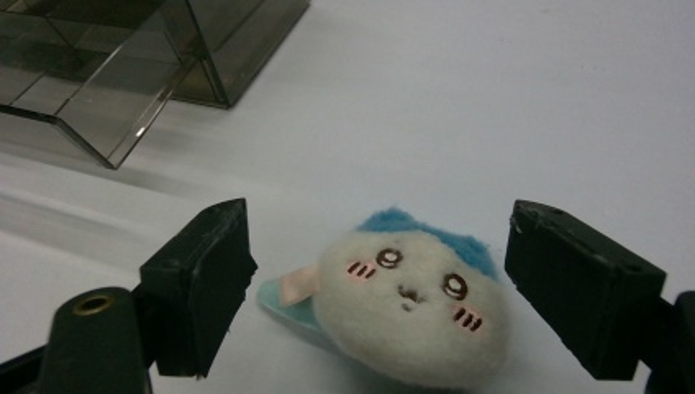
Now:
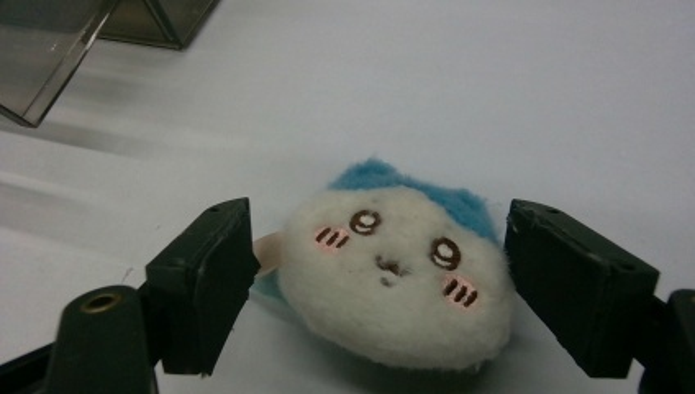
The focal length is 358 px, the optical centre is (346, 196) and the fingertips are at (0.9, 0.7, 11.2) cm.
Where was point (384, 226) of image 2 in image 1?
[405, 262]
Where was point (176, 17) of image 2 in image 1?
[227, 81]
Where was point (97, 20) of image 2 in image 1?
[170, 85]
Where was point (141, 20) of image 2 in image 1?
[200, 84]
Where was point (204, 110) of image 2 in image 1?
[245, 161]
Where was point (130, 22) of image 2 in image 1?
[192, 86]
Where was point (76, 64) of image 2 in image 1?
[151, 120]
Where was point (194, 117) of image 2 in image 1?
[237, 166]
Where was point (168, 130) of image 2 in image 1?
[213, 176]
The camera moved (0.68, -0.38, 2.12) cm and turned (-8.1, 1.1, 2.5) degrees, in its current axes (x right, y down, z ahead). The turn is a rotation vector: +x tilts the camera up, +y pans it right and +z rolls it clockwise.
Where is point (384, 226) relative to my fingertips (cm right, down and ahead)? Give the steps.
Same point in image 1: (405, 262)
Lens distortion: small
With the camera's turn undone = (405, 262) rotated by (8.1, -1.1, -2.5) degrees = (399, 208)
Shift in y = 208 - 226 = -18 px
Pixels from centre = 208 - 196 = 12 px
Depth = (focal length * move down - pixels from centre * move ahead) / shift = (358 * (-0.38) - 12 * 2.12) / (-18) = (-136.04 - 25.44) / (-18) = -161.48 / (-18) = 9.0 cm
Right of the camera = (x - centre x) * depth / focal length = (384 - 346) * 9.0 / 358 = 1.0 cm
Down from the camera = (y - centre y) * depth / focal length = (226 - 196) * 9.0 / 358 = 0.8 cm
Offset = (right, down, depth) - fingertips = (1.0, 0.8, 9.0) - (0.9, 0.7, 11.2) = (0.1, 0.1, -2.2) cm
Between the fingers? yes
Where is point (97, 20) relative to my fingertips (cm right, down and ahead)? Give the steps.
Same point in image 1: (170, 85)
Lens distortion: small
With the camera's turn undone = (170, 85) rotated by (8.1, -1.1, -2.5) degrees = (145, 34)
Shift in x = 145 - 97 = 48 px
Pixels from centre = 145 - 346 = -201 px
Depth = (focal length * move right - pixels from centre * move ahead) / shift = (358 * 0.68 - (-201) * 2.12) / 48 = (243.44 - (-426.12)) / 48 = 669.56 / 48 = 13.9 cm
Right of the camera = (x - centre x) * depth / focal length = (97 - 346) * 13.9 / 358 = -9.7 cm
Down from the camera = (y - centre y) * depth / focal length = (20 - 196) * 13.9 / 358 = -6.8 cm
Offset = (right, down, depth) - fingertips = (-9.7, -6.8, 13.9) - (0.9, 0.7, 11.2) = (-10.6, -7.5, 2.7) cm
Between the fingers? no
